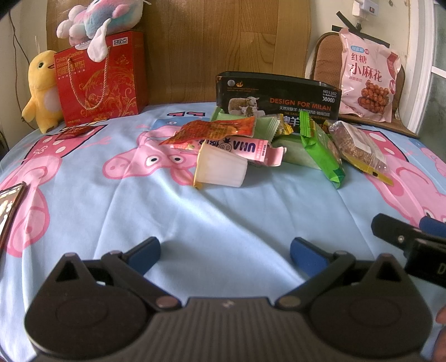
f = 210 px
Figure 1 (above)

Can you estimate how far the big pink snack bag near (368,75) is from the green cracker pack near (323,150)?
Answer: The distance is about 392 millimetres.
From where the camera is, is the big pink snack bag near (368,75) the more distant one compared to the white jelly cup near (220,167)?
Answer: Yes.
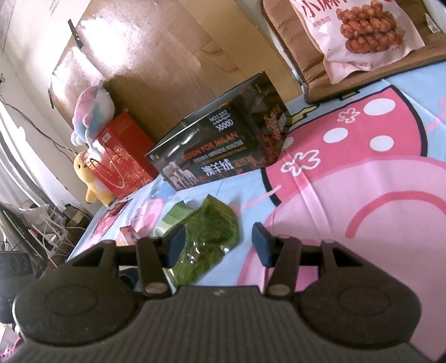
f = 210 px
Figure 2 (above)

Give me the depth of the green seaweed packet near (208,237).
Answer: I'd say 180 millimetres.
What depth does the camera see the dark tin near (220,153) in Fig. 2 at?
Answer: Maybe 249 millimetres.
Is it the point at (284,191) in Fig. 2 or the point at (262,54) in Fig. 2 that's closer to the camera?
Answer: The point at (284,191) in Fig. 2, by the look of it.
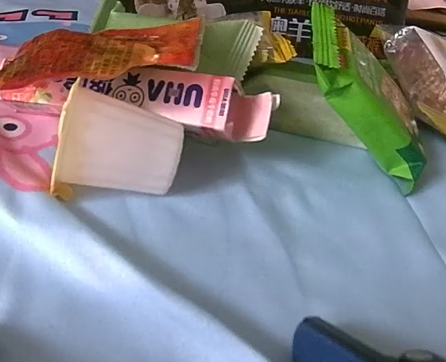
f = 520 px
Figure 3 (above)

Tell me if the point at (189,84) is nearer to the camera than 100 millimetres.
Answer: No.
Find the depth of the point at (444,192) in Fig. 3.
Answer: Looks like 221 millimetres.
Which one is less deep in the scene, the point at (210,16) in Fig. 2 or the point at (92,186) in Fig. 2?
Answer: Looks like the point at (210,16) in Fig. 2.
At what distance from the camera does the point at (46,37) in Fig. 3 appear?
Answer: Approximately 206 millimetres.
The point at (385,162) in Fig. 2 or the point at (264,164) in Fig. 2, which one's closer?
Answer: Looks like the point at (385,162) in Fig. 2.
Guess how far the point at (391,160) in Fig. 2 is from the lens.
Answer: The camera is 116 millimetres from the point at (391,160) in Fig. 2.
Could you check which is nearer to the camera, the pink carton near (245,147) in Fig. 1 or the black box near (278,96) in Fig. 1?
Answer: It's the pink carton.
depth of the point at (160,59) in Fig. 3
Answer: Around 192 millimetres.
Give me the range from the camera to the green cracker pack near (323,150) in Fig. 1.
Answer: It's about 185 millimetres away.
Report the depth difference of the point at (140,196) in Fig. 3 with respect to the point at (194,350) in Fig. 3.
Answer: The point at (140,196) in Fig. 3 sits 51 millimetres further back.
